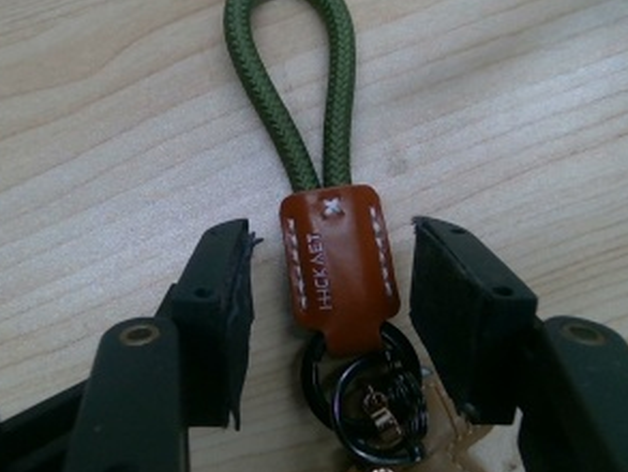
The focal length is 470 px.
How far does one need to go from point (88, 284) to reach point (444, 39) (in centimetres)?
11.6

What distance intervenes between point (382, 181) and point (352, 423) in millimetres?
62

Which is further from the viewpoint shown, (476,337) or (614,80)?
(614,80)

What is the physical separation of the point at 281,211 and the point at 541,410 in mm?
67

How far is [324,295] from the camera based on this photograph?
4.29 inches

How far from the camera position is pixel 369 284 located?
10.0cm

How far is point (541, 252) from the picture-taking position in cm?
12.4

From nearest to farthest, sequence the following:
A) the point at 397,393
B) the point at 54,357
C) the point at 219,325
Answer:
the point at 219,325 < the point at 397,393 < the point at 54,357

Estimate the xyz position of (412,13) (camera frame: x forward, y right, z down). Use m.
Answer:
(0.129, 0.027, -0.061)

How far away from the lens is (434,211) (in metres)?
0.12

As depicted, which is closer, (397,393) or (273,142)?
(397,393)

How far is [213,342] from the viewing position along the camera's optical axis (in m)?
0.07

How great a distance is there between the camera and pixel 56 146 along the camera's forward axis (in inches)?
4.75

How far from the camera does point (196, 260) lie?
8.1cm

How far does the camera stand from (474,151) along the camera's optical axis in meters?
0.13

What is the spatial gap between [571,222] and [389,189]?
0.05 metres

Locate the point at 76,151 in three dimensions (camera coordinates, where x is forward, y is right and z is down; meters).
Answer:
(0.121, -0.064, -0.023)

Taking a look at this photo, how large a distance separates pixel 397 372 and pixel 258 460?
0.161 ft

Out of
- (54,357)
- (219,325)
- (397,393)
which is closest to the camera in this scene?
(219,325)

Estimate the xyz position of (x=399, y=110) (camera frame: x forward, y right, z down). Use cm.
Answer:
(12.6, 2.3, -3.4)

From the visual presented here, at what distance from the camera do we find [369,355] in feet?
0.31

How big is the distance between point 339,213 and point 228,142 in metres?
0.04

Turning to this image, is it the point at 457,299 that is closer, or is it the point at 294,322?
the point at 457,299
